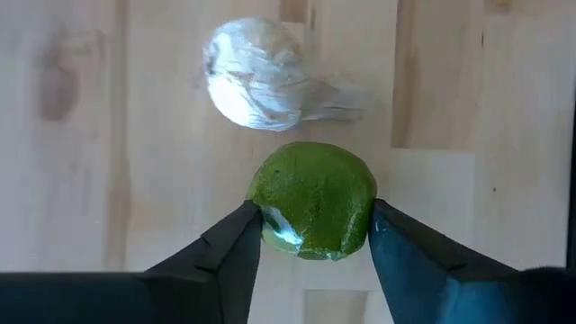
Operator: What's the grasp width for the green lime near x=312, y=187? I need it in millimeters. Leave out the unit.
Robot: 43
